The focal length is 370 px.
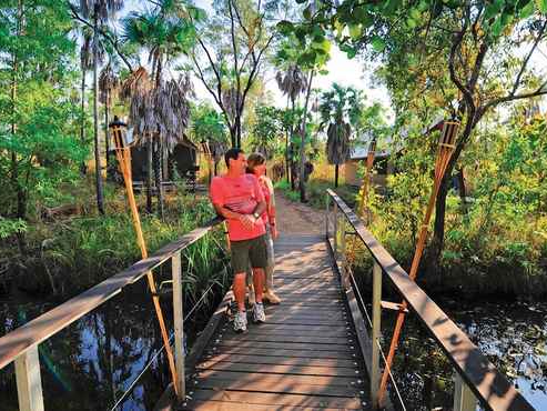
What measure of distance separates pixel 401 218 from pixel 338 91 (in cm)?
1641

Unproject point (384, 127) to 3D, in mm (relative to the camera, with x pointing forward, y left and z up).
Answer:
(6963, -2126, 1493)

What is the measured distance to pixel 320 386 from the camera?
2.61m

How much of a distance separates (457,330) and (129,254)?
7.81 m

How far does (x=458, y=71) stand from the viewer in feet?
21.2

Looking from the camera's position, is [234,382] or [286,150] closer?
[234,382]

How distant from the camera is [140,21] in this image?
12.1 metres

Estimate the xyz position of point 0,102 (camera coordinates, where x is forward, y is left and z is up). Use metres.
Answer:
(6.64, 4.84, 1.82)

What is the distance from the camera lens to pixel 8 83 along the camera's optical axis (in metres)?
6.95

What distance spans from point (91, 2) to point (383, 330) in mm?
13846

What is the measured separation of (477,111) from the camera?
6003mm

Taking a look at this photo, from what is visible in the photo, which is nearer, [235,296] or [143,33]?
[235,296]

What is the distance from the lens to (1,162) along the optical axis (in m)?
7.39

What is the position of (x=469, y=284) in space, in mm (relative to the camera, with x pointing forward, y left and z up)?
(7256, -3937, -1588)

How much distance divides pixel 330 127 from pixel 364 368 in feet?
69.5

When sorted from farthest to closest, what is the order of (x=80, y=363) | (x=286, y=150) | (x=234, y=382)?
(x=286, y=150)
(x=80, y=363)
(x=234, y=382)

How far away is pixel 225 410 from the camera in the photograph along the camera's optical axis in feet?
7.71

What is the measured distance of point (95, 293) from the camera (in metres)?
1.58

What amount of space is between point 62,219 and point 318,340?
31.2 ft

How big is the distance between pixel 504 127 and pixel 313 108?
1746 centimetres

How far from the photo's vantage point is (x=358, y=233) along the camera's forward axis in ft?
9.07

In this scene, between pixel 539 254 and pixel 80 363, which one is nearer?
pixel 80 363

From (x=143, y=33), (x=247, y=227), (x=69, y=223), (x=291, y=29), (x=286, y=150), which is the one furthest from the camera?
(x=286, y=150)
